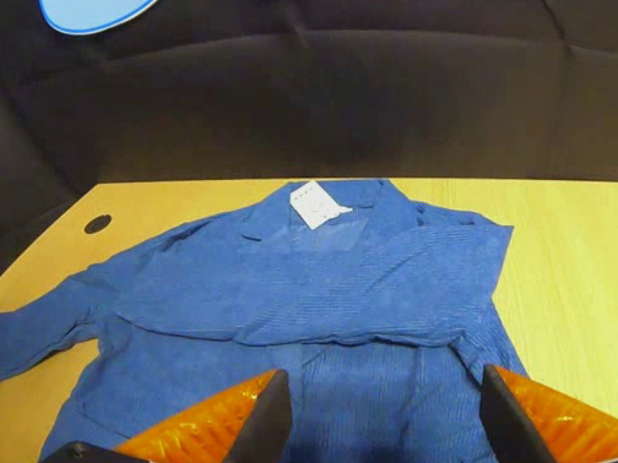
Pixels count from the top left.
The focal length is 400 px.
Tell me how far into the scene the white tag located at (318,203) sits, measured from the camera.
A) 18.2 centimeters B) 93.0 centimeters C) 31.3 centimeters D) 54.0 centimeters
D)
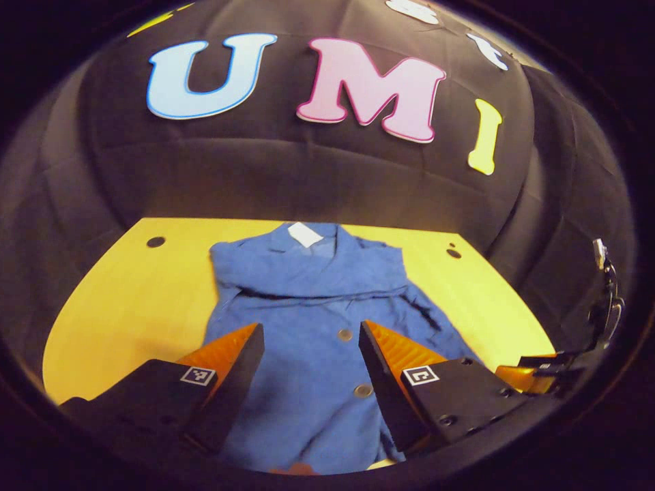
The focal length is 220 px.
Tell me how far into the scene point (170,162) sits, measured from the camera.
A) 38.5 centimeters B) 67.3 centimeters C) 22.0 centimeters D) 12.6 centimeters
A)
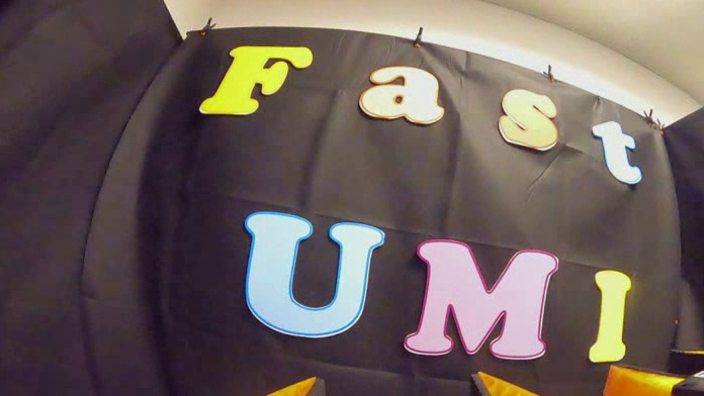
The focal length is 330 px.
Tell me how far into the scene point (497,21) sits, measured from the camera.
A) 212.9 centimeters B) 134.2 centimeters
B)
